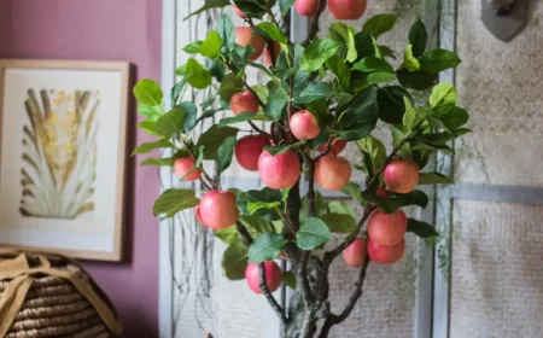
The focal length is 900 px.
The actual distance between the spot at (97, 13) and the green leaf at (174, 202) is close to 0.7 metres.
Of the green leaf at (174, 202) and the spot at (163, 33), the more distant from the viewpoint is the spot at (163, 33).
Along the camera's viewing axis, the red apple at (217, 209) is 1.4 metres out.
In camera coordinates, the spot at (120, 278) has a depth of 2.1 metres.
Seen from the camera, the spot at (97, 13) lies at a depth of 2.1 metres.
The distance from the red apple at (217, 209) to the spot at (128, 222) is 0.7 metres.
